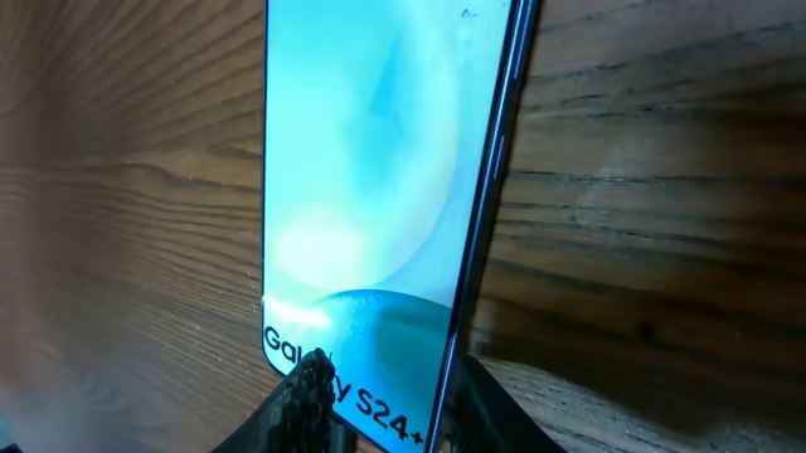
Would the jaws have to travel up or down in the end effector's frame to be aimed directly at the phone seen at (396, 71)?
up
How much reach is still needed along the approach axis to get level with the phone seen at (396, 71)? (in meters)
0.028m
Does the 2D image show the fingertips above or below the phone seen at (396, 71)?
below
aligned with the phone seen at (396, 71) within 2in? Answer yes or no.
no
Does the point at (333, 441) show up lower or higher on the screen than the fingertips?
lower
